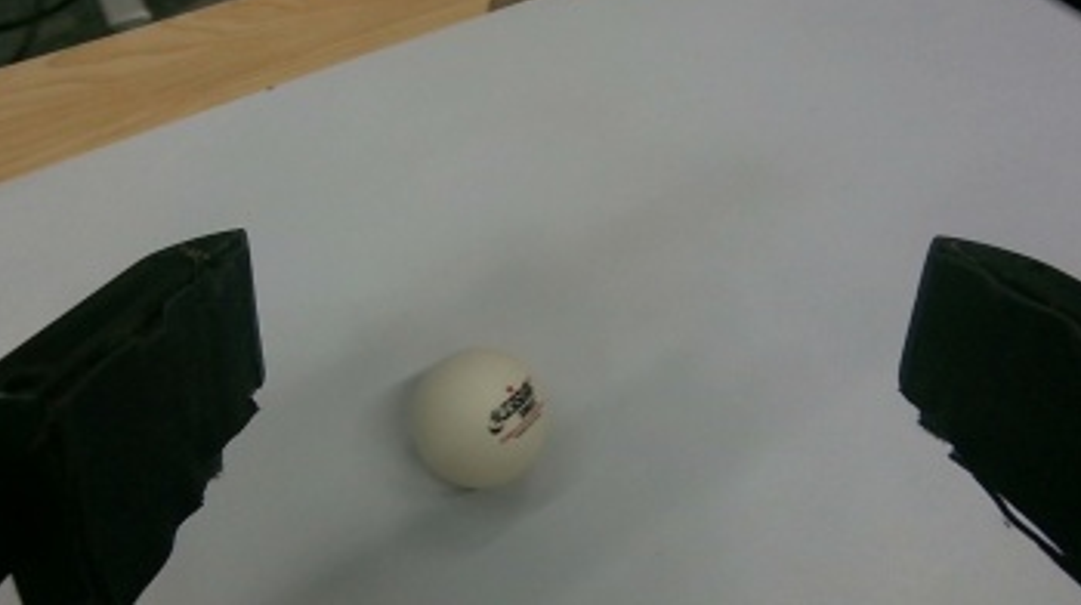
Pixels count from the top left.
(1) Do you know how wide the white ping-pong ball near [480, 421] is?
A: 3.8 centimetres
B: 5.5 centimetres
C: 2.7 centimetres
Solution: A
